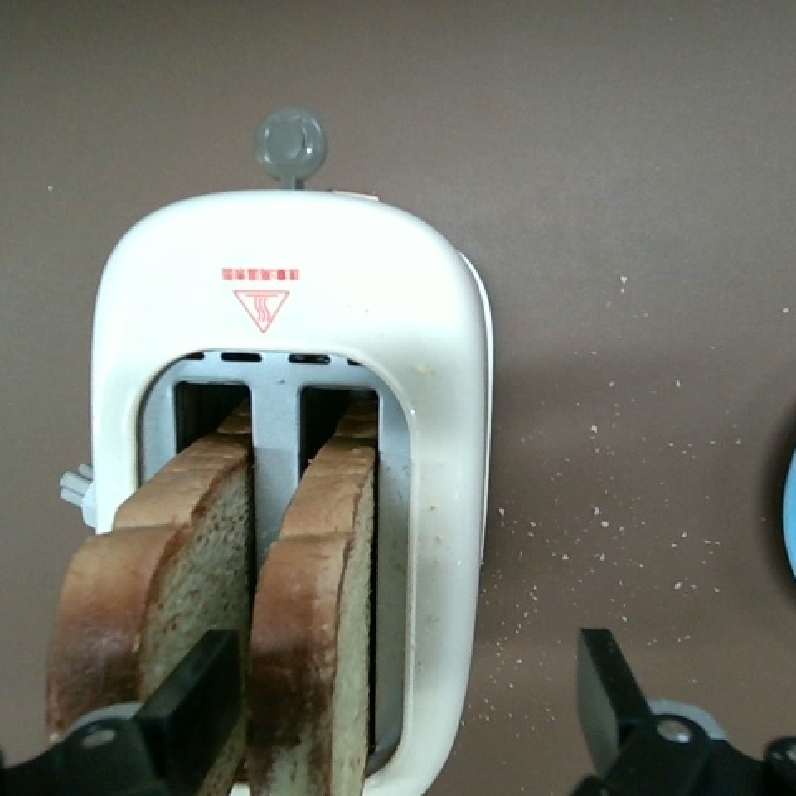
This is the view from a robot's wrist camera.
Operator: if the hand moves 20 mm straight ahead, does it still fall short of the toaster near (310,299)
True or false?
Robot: True.
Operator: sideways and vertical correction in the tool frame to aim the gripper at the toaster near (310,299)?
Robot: Left: 1.3 in, up: 3.6 in.
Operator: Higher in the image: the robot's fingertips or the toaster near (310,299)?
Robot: The toaster near (310,299).
